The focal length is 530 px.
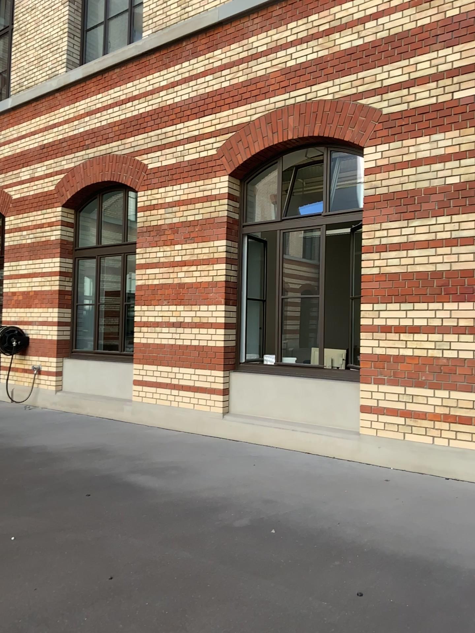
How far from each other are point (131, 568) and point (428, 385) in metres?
3.09

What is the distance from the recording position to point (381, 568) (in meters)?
2.96

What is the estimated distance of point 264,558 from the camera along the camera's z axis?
3.08 meters

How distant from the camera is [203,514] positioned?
3.76m

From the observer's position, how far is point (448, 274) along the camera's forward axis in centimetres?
468

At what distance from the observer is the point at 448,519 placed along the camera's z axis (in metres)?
3.65

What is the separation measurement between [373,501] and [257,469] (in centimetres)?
119

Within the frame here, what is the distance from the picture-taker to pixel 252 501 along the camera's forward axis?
4020 millimetres

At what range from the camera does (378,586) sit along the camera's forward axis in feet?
9.12

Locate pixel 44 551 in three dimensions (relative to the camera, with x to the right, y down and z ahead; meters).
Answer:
(-1.16, 1.41, 3.15)

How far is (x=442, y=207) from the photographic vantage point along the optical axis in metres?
4.76

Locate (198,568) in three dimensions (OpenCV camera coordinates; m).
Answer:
(-0.23, 1.42, 2.95)

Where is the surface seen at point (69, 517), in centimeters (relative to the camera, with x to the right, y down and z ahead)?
(-118, 141, 368)

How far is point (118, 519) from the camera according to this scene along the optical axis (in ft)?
12.0
